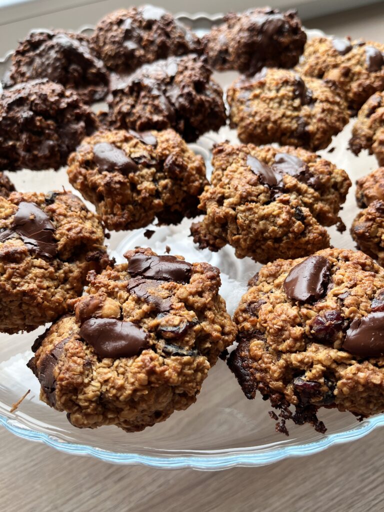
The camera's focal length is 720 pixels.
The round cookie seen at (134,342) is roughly 7.0 centimeters across.
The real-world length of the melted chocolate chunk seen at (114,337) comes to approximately 2.3 centimeters.
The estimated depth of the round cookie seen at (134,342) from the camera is 23.6 centimeters.
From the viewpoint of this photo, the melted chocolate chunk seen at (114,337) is 23.8 centimeters away.
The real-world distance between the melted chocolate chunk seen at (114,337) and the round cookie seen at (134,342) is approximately 0.7 centimeters.
